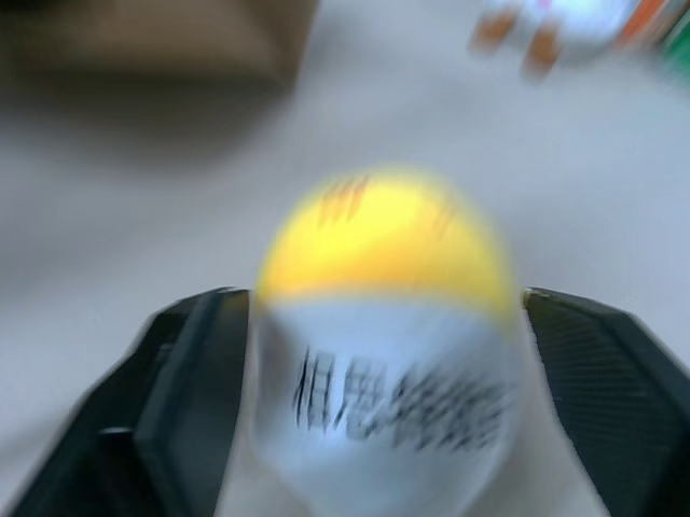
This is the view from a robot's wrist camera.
Query: Measure how far point (429, 433) and the egg-shaped toy at (383, 346) are from each other. Measure in mm.
Result: 17
Query: whether point (605, 43) is farther from the viewer than point (371, 225)
Write 1 for yes and 0 for no.
Result: 1
Query: Give me the depth of the egg-shaped toy at (383, 346). Measure in mm.
Result: 77
Query: How much distance lies between point (671, 364) and point (638, 380), point to point? Measure in mm.
Result: 6
